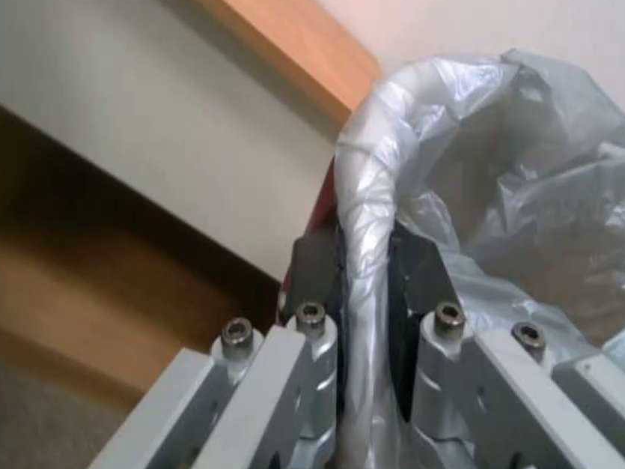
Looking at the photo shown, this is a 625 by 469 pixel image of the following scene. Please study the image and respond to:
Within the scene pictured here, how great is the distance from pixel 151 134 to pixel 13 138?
8.69 inches

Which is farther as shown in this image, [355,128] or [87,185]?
[87,185]

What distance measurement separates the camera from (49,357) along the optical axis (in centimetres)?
44.5

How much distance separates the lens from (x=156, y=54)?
28.8 centimetres

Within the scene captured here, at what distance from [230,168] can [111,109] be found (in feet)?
0.33

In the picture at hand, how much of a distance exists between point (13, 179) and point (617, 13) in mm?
899

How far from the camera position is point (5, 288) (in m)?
0.45

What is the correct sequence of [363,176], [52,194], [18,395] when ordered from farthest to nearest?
[52,194]
[18,395]
[363,176]

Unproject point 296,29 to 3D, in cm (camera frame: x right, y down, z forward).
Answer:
(-1.7, -16.1, 38.0)

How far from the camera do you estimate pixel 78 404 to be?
484 millimetres

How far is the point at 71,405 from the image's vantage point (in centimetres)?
48.0

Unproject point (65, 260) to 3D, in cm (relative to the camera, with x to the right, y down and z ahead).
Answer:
(-33.8, 2.6, 50.8)

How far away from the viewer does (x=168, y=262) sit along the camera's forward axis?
613 millimetres

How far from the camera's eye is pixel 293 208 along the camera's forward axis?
1.142 ft

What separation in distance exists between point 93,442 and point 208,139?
0.35 m

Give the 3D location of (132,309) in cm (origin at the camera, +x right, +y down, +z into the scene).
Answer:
(-25.5, 7.9, 52.5)

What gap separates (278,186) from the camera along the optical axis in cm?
33.8

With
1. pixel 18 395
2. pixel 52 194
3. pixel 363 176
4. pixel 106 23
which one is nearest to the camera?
pixel 363 176

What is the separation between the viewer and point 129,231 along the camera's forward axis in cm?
60.2

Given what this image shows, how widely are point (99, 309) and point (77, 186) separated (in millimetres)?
183

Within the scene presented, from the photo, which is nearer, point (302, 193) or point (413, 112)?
point (413, 112)

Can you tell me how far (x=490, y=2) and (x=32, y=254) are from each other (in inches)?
28.29

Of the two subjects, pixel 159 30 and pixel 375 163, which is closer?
pixel 375 163
